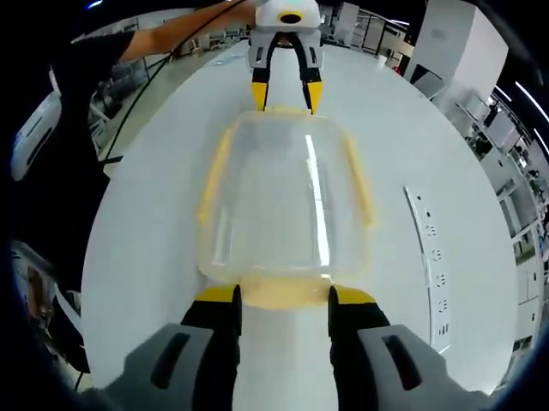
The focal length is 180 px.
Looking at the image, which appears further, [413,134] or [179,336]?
[413,134]

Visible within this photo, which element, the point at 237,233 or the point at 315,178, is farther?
the point at 315,178

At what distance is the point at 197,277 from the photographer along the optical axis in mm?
181

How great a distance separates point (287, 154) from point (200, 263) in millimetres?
200

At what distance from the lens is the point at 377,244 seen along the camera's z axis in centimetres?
21.3

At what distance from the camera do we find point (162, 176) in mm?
246

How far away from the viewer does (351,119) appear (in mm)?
352

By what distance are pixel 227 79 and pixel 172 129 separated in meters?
0.290

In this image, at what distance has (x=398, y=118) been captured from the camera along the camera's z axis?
1.301ft

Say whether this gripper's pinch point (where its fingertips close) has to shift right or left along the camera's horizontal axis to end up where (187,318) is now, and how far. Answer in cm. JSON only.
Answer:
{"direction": "left", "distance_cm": 5.7}

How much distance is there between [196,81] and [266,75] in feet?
1.537

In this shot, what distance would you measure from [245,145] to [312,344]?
0.293 m

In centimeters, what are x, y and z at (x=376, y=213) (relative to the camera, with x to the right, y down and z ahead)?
(13.1, 0.6, 23.6)

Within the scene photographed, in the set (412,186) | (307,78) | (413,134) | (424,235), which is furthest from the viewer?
(413,134)

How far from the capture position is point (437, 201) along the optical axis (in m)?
0.258

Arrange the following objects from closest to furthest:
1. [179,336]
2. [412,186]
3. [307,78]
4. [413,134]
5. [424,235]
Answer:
[179,336] → [307,78] → [424,235] → [412,186] → [413,134]

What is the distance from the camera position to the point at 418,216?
23.7 centimetres

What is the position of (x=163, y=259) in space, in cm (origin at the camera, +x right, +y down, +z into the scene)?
(-15.3, 6.3, 18.6)

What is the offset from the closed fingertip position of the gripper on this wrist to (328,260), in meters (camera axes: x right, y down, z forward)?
(0.041, 0.005, 0.073)

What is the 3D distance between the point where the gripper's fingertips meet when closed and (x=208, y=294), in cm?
6.8

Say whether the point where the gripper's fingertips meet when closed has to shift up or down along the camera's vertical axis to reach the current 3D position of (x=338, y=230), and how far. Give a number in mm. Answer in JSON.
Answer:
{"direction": "up", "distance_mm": 28}

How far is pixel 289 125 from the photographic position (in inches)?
12.39

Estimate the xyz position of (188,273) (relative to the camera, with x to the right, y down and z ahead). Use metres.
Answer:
(-0.113, 0.076, 0.182)

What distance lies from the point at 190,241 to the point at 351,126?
0.365 m

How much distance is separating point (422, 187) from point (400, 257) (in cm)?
16.6

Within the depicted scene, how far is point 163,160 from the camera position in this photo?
26.4cm

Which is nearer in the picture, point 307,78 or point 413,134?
point 307,78
